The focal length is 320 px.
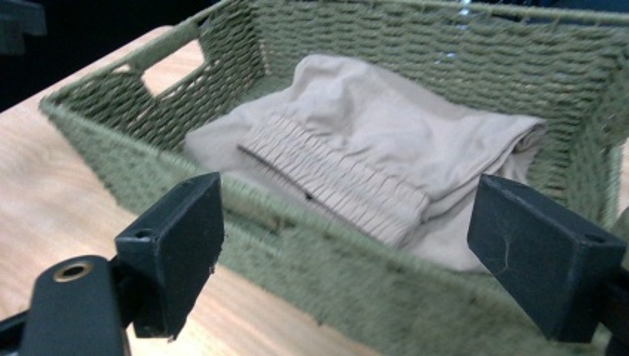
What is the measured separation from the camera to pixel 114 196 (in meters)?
0.312

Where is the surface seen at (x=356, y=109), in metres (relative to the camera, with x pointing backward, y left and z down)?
(-0.327, -0.043, -0.070)

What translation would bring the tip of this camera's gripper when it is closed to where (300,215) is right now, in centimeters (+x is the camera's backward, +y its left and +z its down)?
(-3.3, 1.5, 1.1)

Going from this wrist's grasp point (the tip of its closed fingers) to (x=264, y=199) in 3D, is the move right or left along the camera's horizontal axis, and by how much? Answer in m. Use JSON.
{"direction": "left", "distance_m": 0.032}

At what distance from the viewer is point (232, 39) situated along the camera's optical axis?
15.20 inches

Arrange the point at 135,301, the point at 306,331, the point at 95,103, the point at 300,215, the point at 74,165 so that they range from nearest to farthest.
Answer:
the point at 135,301 < the point at 300,215 < the point at 306,331 < the point at 95,103 < the point at 74,165

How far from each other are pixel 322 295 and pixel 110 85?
10.20 inches

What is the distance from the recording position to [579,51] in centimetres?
25.6

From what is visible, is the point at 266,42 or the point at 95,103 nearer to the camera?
the point at 95,103

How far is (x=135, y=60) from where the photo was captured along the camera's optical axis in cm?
30.0

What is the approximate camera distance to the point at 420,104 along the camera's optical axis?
1.095 feet

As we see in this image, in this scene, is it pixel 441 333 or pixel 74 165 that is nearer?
pixel 441 333

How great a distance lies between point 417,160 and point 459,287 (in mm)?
167

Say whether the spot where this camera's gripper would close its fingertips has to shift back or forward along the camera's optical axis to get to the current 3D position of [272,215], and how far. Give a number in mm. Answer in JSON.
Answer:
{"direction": "forward", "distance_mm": 43}

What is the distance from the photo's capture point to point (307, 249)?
16.1 centimetres

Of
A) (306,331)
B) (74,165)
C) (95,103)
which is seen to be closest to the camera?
(306,331)

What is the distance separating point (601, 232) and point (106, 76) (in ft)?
1.117

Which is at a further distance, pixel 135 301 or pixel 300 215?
pixel 300 215

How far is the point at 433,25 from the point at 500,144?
0.132 metres

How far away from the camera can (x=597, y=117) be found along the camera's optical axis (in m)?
0.253

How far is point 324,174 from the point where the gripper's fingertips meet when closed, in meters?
0.157

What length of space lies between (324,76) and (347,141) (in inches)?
3.74

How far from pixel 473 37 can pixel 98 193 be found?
408mm

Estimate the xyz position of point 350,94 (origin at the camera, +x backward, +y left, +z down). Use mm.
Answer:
(-330, -38, -85)

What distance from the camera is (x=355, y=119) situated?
0.323 metres

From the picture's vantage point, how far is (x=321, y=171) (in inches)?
10.65

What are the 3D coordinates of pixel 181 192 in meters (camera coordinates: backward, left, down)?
(-0.082, 0.034, 0.004)
